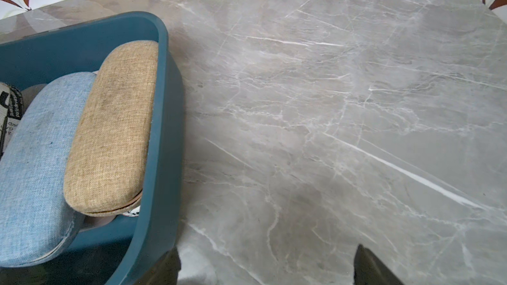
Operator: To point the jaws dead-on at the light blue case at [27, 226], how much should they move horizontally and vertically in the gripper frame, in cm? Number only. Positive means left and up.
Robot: 15.5, -2.4
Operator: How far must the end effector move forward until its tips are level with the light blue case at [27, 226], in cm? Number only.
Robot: 4.0
